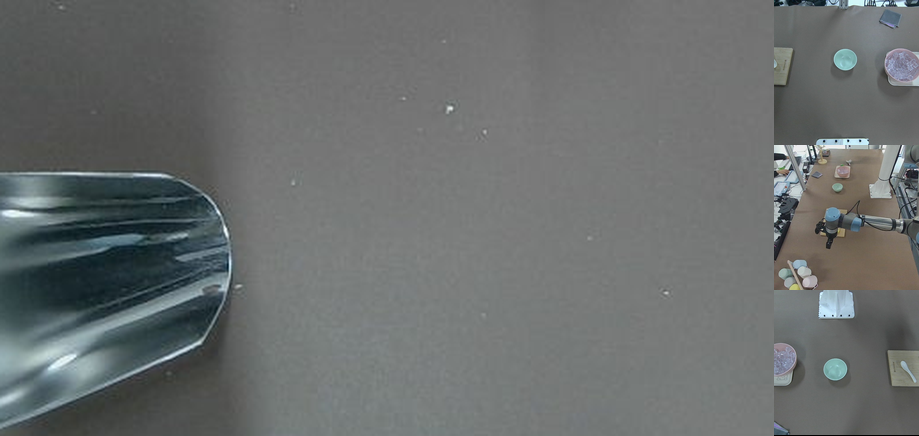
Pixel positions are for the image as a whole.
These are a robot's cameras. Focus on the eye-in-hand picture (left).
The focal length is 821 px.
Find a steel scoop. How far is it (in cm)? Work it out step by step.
Pixel: (17, 300)
Edge pixels: (26, 173), (26, 418)
Span in pixels = 418 - 173 = 245 px
True span ≈ 9.3 cm
Distance = focal length · true span / span in pixels = 821 · 9.3 / 245 = 31.2 cm
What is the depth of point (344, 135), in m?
0.335
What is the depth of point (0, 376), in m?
0.318
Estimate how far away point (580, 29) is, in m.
0.331
